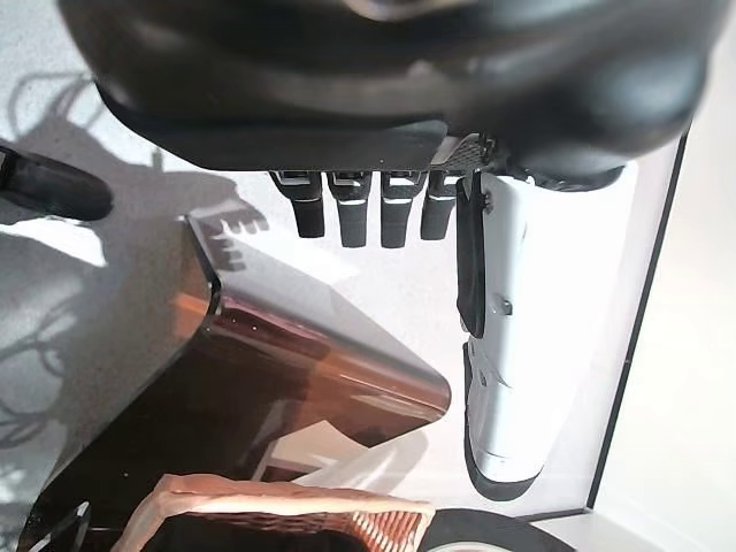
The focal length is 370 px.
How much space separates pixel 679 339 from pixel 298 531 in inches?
51.84

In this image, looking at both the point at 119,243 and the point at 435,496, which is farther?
the point at 435,496

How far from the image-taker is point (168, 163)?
486 mm

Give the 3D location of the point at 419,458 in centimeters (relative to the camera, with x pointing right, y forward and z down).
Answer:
(9.9, 90.4, 45.2)

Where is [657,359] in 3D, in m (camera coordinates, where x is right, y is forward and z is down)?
(0.908, 1.214, 0.287)

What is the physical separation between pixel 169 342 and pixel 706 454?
1515 mm

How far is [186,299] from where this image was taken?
20.43 inches

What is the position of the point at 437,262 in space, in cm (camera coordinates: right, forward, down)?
(13.7, 86.4, -1.9)

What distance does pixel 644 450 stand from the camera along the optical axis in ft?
4.152

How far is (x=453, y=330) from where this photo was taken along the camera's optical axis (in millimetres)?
934

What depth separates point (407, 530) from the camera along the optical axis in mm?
372

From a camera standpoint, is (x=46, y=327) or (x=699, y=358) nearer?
(x=46, y=327)

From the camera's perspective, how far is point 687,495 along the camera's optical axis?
119.0 centimetres

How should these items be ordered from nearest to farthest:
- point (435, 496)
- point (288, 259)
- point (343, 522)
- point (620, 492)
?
1. point (343, 522)
2. point (288, 259)
3. point (435, 496)
4. point (620, 492)

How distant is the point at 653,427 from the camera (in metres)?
1.242

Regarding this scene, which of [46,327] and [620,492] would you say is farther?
[620,492]

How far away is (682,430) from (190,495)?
1495 millimetres

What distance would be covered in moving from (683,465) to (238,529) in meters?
1.472

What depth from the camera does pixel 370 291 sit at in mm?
744

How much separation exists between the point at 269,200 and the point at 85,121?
236 mm

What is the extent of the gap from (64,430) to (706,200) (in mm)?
1547

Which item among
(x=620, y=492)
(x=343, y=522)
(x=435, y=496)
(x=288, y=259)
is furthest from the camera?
(x=620, y=492)

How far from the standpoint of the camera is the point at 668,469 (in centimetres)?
122.0
